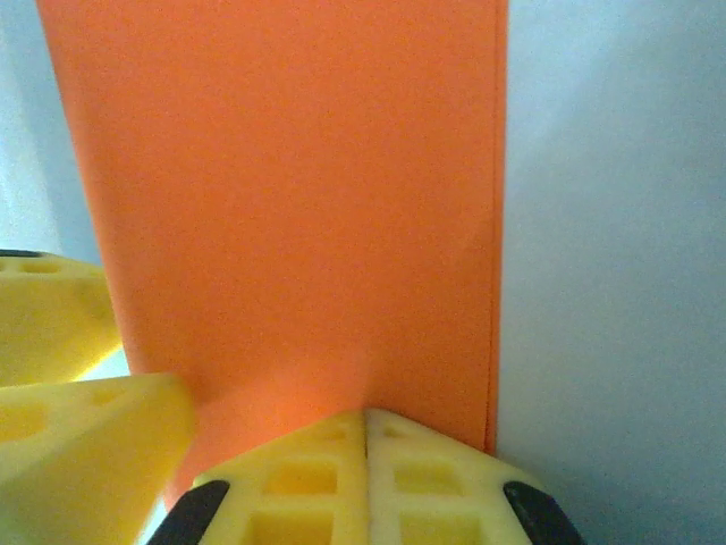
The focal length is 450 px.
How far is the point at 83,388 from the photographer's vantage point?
0.080 m

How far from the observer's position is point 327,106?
7.5 cm

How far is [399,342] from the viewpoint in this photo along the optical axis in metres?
0.081

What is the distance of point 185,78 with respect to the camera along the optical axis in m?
0.082

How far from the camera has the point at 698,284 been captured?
0.166 feet

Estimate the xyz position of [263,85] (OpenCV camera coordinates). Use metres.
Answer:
(-0.017, -0.033, 0.079)

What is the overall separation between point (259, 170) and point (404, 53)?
0.035 metres

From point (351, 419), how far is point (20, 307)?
95 mm

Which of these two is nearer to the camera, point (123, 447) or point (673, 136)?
point (673, 136)

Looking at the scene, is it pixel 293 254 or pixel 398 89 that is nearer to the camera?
pixel 398 89

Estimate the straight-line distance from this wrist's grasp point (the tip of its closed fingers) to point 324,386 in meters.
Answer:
0.013

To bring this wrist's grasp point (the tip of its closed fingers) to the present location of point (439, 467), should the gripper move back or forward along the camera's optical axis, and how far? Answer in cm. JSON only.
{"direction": "back", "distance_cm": 2.3}

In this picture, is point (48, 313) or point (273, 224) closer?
point (273, 224)

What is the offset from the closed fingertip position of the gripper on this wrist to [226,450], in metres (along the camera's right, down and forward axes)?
(-0.034, 0.009, 0.013)

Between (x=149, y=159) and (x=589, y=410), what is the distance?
3.54 inches

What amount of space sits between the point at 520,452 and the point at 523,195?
0.042 metres

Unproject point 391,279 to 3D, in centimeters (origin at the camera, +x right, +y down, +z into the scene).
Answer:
(0.5, 0.1, 7.8)

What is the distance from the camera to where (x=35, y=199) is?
0.668ft

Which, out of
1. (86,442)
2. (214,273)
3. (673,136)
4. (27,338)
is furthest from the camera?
(27,338)

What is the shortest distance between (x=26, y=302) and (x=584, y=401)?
133 mm

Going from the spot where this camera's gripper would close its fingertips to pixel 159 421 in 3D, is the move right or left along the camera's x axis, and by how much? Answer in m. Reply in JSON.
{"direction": "left", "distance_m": 0.040}

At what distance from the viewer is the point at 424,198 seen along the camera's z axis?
70 mm

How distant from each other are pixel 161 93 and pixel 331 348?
0.059 meters

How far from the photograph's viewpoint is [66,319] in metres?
0.124

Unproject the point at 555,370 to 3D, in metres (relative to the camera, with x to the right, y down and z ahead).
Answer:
(0.028, 0.014, 0.064)

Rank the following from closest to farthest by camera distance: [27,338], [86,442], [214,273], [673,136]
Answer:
[673,136]
[86,442]
[214,273]
[27,338]

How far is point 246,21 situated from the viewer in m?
0.075
